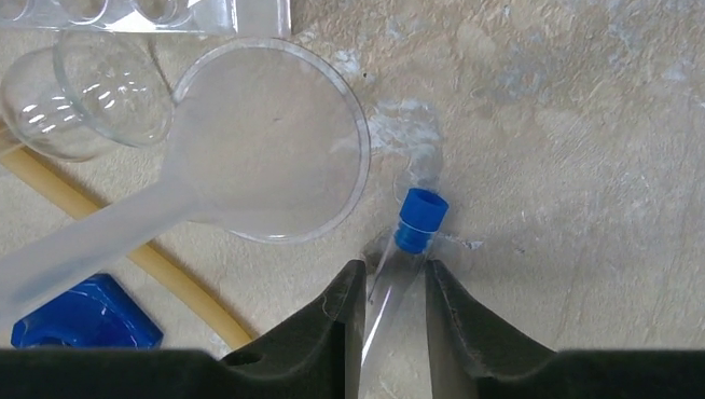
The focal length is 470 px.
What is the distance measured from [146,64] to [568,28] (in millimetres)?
122

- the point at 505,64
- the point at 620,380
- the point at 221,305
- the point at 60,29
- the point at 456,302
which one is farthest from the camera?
the point at 221,305

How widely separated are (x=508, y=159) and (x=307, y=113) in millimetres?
61

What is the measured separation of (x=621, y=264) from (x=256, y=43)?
12.9cm

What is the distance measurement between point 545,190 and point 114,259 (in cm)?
14.0

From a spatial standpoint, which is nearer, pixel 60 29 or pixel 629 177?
pixel 629 177

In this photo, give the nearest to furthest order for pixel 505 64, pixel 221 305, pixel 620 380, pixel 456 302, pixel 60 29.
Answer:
1. pixel 620 380
2. pixel 456 302
3. pixel 505 64
4. pixel 60 29
5. pixel 221 305

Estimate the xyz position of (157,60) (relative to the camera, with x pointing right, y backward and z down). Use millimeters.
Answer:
(-57, -147, -41)

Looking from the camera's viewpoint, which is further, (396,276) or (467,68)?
(396,276)

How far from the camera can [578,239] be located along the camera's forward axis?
0.14 m

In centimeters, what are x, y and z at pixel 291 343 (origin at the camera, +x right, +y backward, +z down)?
(-1.0, -8.2, 2.5)

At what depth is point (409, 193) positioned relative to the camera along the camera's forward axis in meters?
0.14

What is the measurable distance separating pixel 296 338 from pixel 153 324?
0.373 feet

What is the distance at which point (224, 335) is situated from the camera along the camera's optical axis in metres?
0.17

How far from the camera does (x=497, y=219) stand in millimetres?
141

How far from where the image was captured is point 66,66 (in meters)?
0.15

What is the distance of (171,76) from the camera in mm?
148

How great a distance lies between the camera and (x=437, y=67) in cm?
13.1

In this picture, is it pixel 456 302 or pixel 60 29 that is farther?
pixel 60 29

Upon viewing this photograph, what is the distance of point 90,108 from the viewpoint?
15.6cm

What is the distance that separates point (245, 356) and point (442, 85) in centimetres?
9.1

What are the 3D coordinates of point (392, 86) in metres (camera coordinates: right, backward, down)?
(0.012, -0.136, -0.032)

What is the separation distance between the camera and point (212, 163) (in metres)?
0.15
